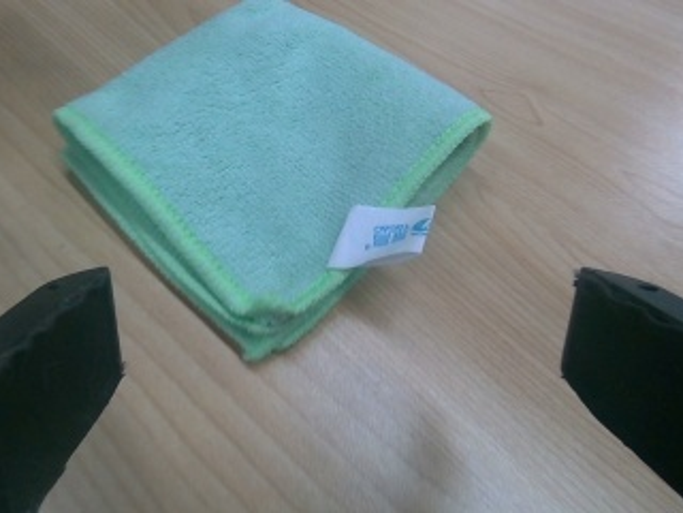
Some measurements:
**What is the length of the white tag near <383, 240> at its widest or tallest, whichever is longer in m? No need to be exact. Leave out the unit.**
0.03

